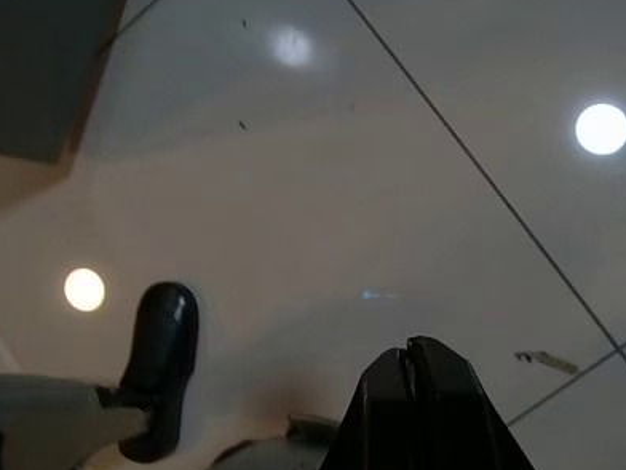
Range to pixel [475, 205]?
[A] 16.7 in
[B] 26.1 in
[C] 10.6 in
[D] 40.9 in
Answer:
B
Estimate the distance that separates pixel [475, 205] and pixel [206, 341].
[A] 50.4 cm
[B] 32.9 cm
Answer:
B
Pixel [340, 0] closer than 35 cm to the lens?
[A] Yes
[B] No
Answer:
B
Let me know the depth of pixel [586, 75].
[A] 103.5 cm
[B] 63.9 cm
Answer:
B
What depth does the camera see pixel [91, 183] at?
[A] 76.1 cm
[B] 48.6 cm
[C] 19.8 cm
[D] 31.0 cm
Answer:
A
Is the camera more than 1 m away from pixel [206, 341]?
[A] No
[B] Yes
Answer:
A
